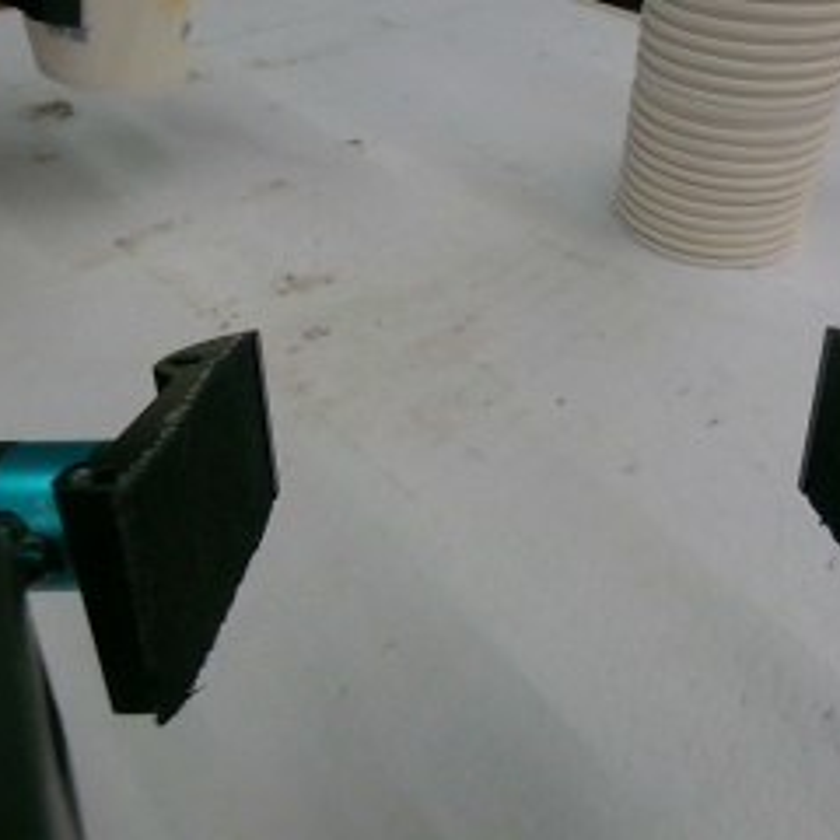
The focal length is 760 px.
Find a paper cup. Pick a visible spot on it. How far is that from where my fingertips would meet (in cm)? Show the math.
Where the fingertips would meet: pixel (538, 463), depth ≈ 11.2 cm
Paper cup: pixel (120, 54), depth ≈ 26.8 cm
Forward = object depth − fingertip depth = 26.8 − 11.2 = 15.6 cm
Right of the fingertips ≈ -13.6 cm
Down from the fingertips ≈ -13.6 cm
Distance = √(forward² + right² + down²) = √(15.6² + (-13.6)² + (-13.6)²) = 24.8 cm
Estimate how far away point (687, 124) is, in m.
0.253
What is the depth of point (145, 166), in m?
0.331
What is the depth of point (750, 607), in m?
0.177
